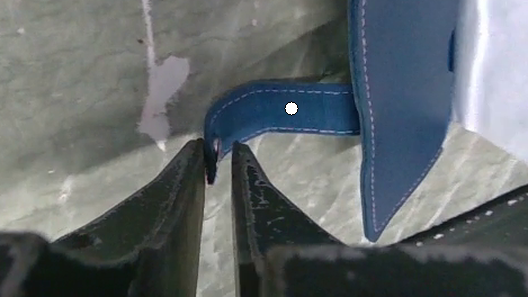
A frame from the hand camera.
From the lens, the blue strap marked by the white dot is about 16.3 cm away.
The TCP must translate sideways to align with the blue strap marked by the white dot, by 2.3 cm to the right.
